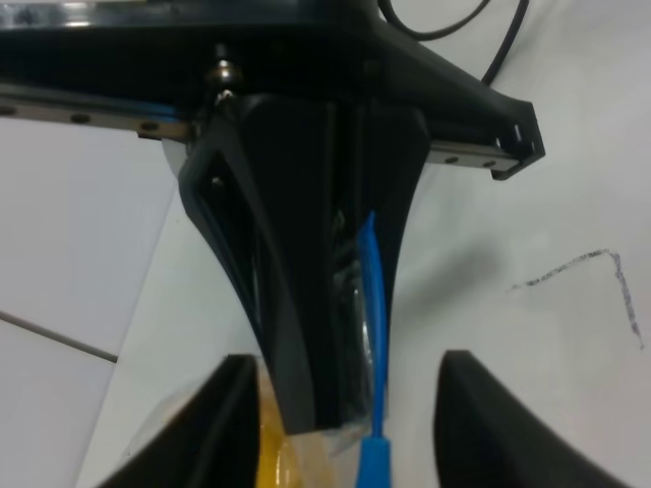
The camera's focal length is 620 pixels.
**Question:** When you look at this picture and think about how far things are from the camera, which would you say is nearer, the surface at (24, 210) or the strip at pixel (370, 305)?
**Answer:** the strip at pixel (370, 305)

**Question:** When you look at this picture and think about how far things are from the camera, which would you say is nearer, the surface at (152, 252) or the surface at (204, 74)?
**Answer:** the surface at (204, 74)

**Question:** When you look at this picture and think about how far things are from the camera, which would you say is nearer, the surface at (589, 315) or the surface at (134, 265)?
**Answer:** the surface at (589, 315)

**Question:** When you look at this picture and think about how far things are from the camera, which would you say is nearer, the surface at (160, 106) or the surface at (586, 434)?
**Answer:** the surface at (160, 106)

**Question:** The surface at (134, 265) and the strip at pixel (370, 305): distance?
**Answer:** 20 inches

